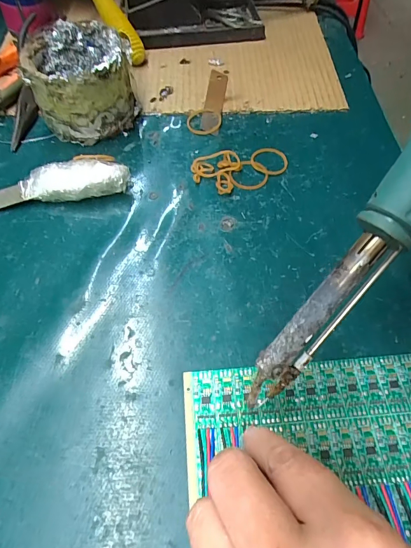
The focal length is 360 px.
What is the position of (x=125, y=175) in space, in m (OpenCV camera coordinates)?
(-0.062, -0.076, 0.280)

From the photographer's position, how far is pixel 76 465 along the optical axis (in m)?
0.190

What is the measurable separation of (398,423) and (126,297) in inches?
6.95

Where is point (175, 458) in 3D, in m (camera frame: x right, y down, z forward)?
(-0.016, 0.098, 0.192)

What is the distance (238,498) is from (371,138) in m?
0.313

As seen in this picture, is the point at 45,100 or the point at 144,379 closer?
the point at 144,379

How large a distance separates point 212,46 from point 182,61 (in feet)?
0.128

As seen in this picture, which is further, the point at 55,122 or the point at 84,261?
the point at 55,122

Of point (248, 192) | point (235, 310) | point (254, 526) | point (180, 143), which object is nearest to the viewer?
point (254, 526)

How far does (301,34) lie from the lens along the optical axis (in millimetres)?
407

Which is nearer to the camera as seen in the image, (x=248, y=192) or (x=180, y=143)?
(x=248, y=192)

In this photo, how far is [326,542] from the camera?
109 millimetres

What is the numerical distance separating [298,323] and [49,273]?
0.571 feet

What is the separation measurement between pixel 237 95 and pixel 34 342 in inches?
11.24

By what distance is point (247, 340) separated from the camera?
226 millimetres

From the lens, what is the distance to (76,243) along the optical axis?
0.268 metres

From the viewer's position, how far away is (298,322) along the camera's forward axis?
17.3cm

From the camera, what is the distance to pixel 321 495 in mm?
124

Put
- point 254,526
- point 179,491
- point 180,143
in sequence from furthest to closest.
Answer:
1. point 180,143
2. point 179,491
3. point 254,526

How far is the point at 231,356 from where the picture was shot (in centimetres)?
22.1

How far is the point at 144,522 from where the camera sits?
177mm

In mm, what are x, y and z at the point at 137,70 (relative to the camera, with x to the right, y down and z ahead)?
(-69, -207, 370)

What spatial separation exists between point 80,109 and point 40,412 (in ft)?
0.758
